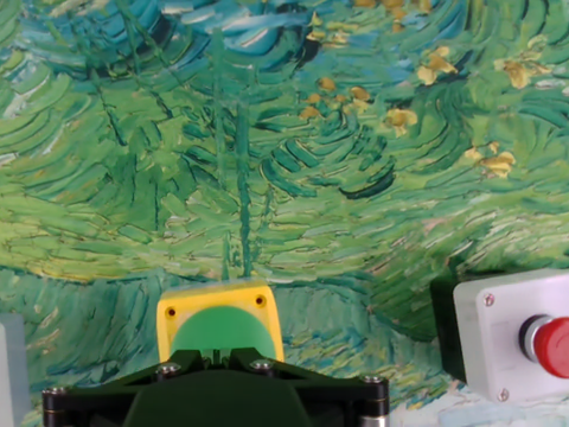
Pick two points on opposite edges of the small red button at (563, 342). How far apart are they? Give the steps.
Real size ≈ 3.3 cm
Opposite edges: (563, 318), (563, 377)
Size in the image = 377 − 318 = 59 px
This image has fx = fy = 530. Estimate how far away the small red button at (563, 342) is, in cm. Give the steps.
Depth = focal length × real size ÷ size in the image = 530 × 3.3 ÷ 59 = 29.6 cm
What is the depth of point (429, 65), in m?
0.394
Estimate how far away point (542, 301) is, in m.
0.326
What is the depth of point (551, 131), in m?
0.397
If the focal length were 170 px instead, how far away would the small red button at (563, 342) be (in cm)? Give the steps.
Depth = focal length × real size ÷ size in the image = 170 × 3.3 ÷ 59 = 9.5 cm
